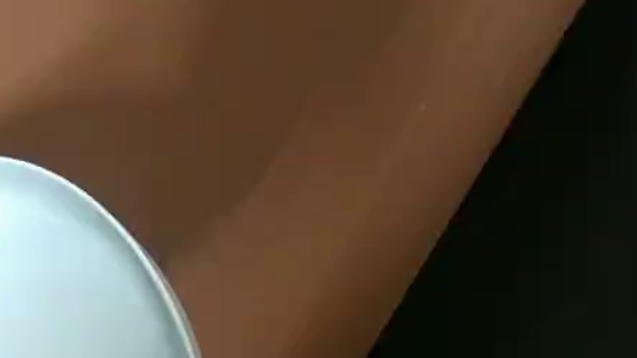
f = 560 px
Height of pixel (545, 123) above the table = 3.4 centimeters
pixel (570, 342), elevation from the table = 16.4 centimeters
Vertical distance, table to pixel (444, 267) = 2.6 centimeters
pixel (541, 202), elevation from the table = 7.3 centimeters
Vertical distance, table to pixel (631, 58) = 6.8 centimeters
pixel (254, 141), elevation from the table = 0.0 centimeters
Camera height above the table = 25.4 centimeters
